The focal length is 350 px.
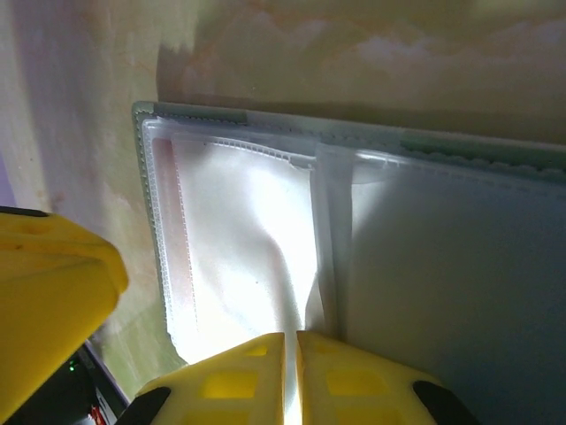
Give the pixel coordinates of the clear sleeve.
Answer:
(239, 239)

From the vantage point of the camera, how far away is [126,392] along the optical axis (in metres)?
0.289

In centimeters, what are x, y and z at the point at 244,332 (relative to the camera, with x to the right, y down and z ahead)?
(-1.4, 4.1, 11.9)

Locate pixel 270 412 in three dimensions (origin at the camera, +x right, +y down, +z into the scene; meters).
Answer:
(-0.003, 0.033, 0.056)

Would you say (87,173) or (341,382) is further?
(87,173)

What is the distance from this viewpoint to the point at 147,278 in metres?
0.178

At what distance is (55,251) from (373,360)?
3.43 inches

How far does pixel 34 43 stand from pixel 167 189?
17.2 centimetres

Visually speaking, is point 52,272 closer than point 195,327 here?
Yes

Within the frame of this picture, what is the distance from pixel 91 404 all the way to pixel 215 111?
374mm

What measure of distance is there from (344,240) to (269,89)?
0.041 m

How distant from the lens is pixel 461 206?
0.063 metres

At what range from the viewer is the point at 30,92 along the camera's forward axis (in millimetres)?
249

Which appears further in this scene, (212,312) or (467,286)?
(212,312)

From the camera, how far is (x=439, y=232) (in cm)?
6.7

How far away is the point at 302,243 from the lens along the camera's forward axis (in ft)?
0.299

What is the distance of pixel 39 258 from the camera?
3.35 inches

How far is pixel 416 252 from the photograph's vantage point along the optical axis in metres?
0.071
